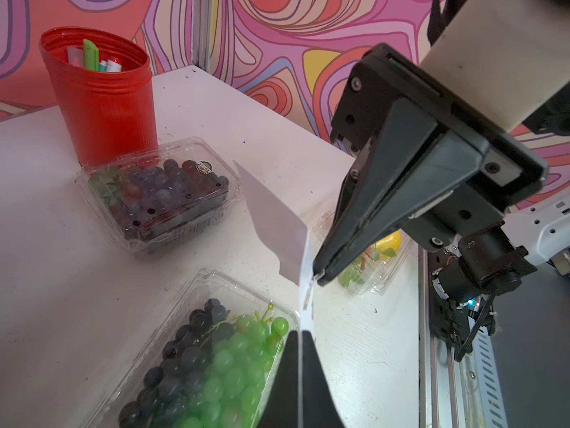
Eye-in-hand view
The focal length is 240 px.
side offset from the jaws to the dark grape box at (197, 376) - Left: 0.088 metres.
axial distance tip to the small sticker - 0.271 metres.
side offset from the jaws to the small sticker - Left: 0.136 metres.
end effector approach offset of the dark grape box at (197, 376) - 0.063 metres.
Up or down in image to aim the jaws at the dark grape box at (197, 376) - Down.
